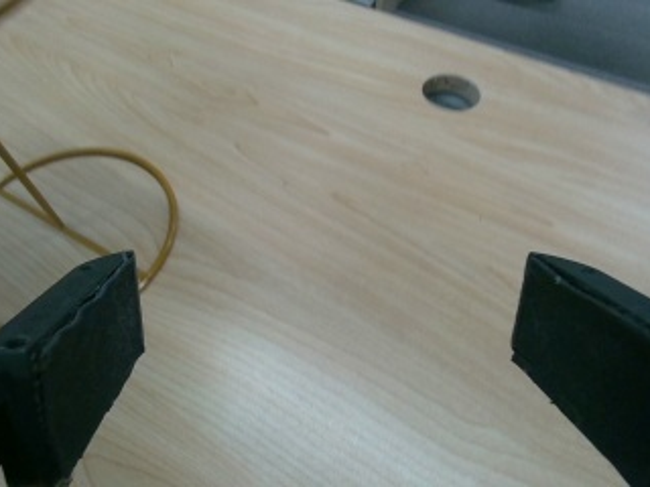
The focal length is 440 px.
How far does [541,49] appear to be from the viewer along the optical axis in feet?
4.916

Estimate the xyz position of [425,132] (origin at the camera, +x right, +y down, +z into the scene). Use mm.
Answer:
(80, -90, 364)

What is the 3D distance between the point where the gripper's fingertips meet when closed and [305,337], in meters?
0.158

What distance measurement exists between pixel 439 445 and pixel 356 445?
0.043m

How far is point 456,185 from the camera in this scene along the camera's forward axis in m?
0.334

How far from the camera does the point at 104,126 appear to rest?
355 mm

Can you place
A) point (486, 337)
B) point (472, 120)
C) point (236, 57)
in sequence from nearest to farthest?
point (486, 337), point (472, 120), point (236, 57)

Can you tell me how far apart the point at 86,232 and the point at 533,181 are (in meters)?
0.325

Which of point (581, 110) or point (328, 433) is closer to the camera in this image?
point (328, 433)

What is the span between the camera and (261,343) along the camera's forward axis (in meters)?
0.258

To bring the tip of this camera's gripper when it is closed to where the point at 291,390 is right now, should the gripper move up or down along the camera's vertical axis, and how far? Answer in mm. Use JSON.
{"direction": "down", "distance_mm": 75}

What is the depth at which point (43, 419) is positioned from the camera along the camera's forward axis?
58 mm

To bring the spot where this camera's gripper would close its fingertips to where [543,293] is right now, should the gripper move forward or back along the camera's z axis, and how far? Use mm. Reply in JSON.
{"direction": "back", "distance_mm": 29}

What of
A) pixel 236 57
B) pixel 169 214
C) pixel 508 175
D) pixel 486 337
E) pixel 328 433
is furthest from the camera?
pixel 236 57

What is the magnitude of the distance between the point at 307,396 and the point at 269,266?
87 millimetres

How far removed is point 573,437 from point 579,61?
1556mm

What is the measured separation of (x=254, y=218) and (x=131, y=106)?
0.550 feet

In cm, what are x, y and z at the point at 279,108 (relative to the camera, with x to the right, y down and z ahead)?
(-4.0, -11.5, 37.5)

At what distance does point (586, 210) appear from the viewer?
12.85 inches

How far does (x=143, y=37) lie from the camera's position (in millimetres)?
428

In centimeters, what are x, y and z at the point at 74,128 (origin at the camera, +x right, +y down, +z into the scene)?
(-21.1, -9.6, 35.2)

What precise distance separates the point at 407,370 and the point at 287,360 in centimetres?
6.8

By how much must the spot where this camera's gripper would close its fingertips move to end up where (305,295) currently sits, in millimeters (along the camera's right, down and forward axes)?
(-12, 26, 165)

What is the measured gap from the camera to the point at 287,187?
0.326 m

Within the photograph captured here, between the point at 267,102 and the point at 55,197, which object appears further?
the point at 267,102

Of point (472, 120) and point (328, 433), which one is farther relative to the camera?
point (472, 120)

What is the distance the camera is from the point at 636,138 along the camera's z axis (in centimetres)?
37.1
